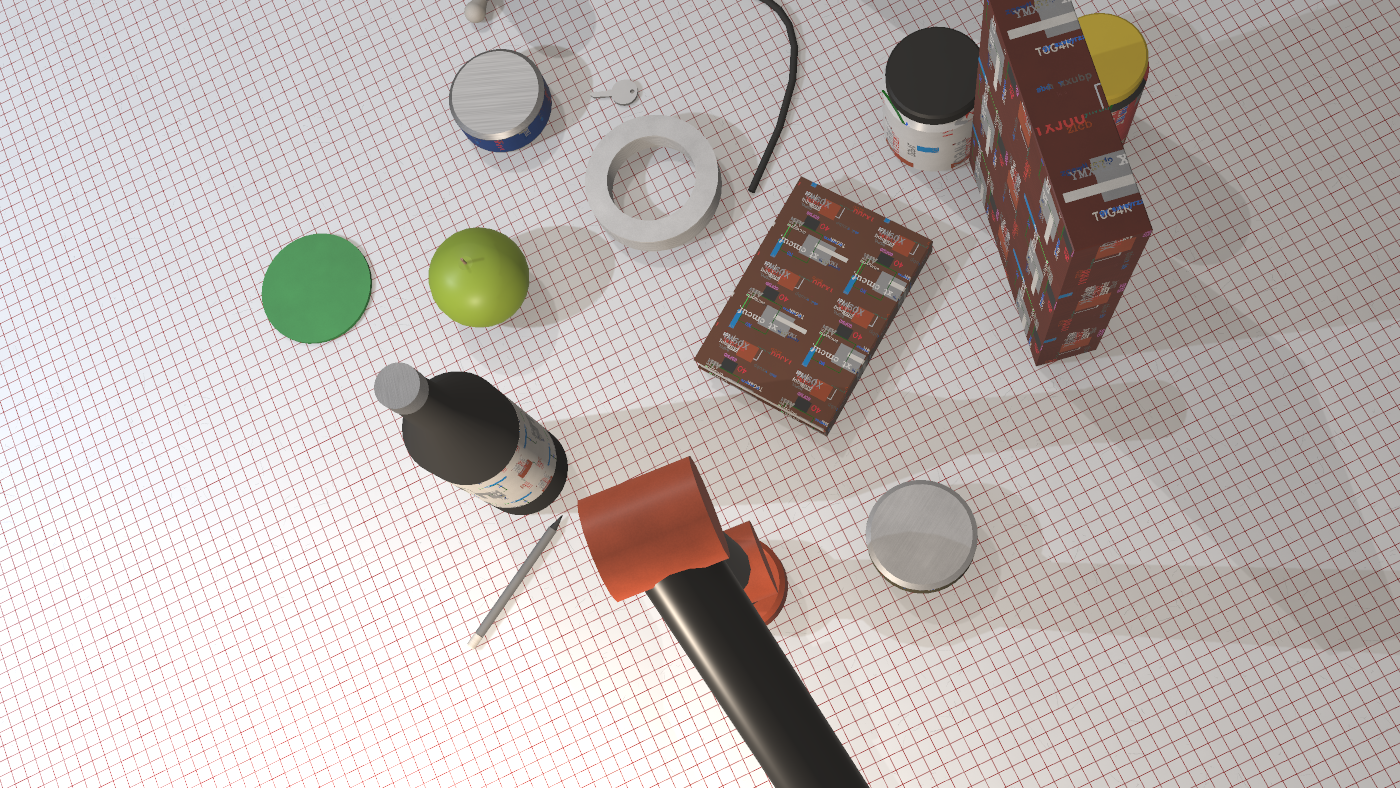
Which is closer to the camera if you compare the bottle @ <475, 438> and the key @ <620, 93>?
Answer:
the bottle
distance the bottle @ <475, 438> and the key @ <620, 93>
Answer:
~406 mm
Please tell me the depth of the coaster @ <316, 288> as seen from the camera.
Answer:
~1250 mm
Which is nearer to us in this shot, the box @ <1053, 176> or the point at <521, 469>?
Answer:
the box @ <1053, 176>
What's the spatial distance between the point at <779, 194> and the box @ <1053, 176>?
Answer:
~361 mm
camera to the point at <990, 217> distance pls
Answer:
~1164 mm
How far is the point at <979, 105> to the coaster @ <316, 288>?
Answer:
~585 mm
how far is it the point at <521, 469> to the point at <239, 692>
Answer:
~332 mm
